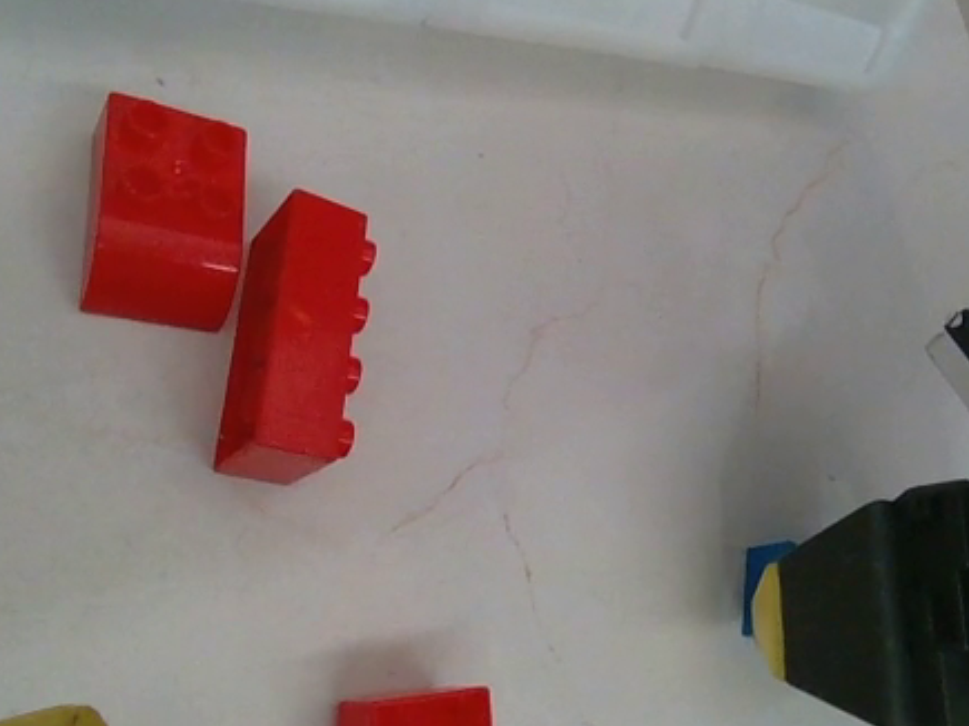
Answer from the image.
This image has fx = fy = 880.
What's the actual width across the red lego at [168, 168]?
My estimate is 0.032 meters.

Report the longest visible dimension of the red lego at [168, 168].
Maybe 0.049 meters.

